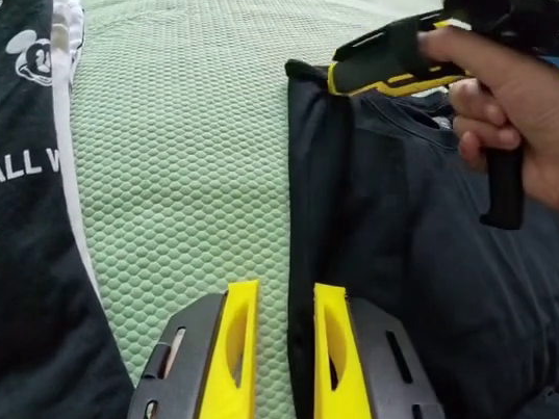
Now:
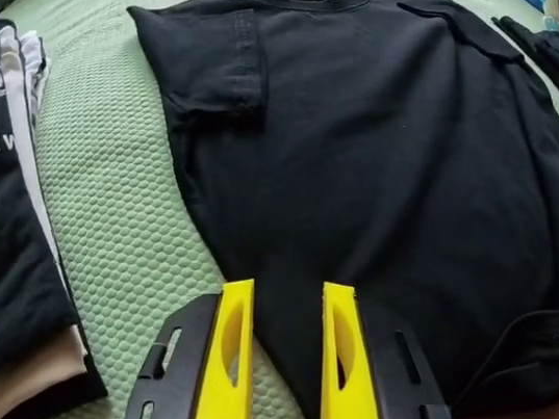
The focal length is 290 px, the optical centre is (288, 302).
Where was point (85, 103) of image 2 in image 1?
[132, 116]
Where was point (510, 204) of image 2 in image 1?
[516, 315]
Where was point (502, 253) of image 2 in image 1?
[504, 358]
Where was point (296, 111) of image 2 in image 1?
[366, 201]
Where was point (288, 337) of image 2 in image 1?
out of view
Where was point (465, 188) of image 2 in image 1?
[488, 301]
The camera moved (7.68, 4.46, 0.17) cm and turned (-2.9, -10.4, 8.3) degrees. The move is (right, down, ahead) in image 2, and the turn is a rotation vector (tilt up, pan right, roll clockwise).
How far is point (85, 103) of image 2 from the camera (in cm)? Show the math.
Match in image 1: (132, 116)
Lens distortion: too large to triangulate
Estimated depth: about 18.3 cm
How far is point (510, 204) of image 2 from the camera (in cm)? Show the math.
Match in image 1: (516, 315)
Lens distortion: too large to triangulate
Estimated depth: about 17.9 cm
